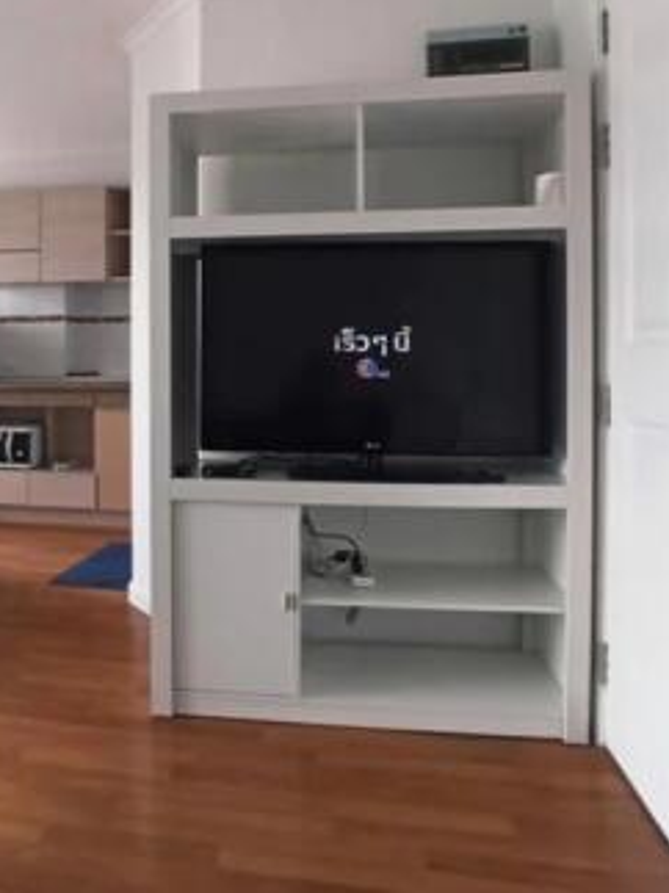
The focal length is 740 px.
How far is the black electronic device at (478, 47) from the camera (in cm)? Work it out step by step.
Edge pixels: (425, 54), (531, 47)
Physical size ~ 32.1 cm
Size in pixels = sqrt((531 - 425)**2 + (54 - 47)**2) = 106 px
Distance from the camera = focal length * physical size / size in pixels = 740 * 32.1 / 106 = 224.1 cm
